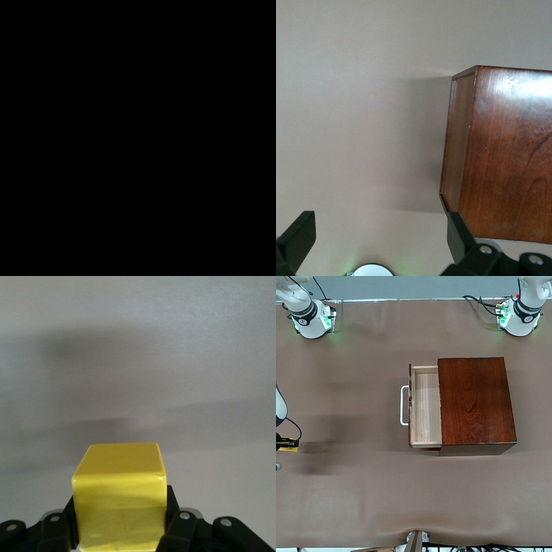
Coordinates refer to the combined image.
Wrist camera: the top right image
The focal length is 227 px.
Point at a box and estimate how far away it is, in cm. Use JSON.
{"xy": [522, 165], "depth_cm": 43.6}
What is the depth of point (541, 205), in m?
0.448
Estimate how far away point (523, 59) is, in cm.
60.2
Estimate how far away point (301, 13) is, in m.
0.601
